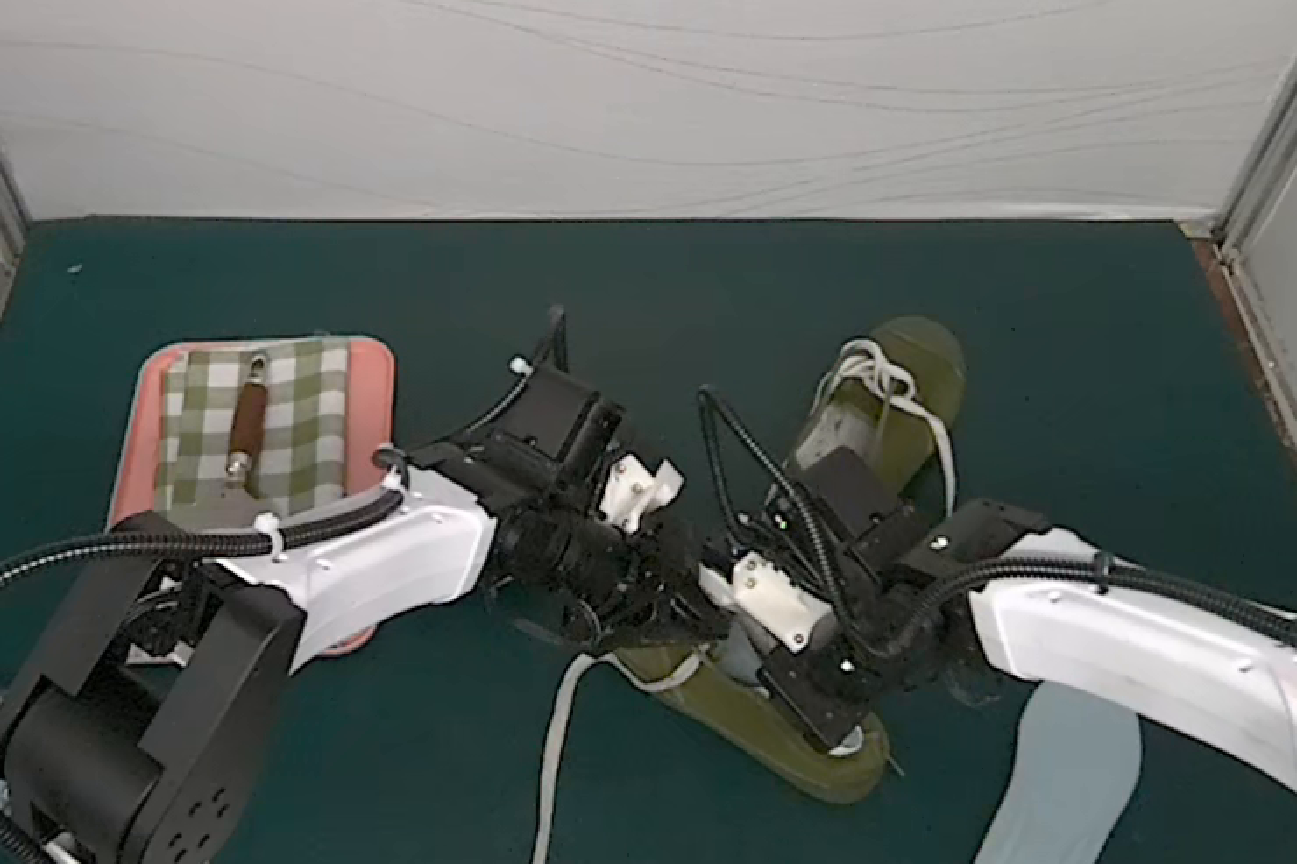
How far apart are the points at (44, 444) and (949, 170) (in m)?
0.851
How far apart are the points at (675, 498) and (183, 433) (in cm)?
44.1
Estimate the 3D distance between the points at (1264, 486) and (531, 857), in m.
0.684
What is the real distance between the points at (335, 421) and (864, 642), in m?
0.513
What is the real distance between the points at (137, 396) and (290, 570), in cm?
60.5
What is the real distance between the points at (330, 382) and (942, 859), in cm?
60.7
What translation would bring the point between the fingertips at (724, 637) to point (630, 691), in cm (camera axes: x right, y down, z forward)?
-6.4, 4.4, 2.8
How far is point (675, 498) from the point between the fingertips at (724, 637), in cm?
9.9
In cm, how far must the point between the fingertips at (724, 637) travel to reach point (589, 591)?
12.7
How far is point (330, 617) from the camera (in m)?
0.560
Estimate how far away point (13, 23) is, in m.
1.072
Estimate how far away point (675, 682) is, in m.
0.879
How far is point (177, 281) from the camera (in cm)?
121.3
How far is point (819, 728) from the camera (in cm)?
78.0
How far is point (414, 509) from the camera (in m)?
0.643
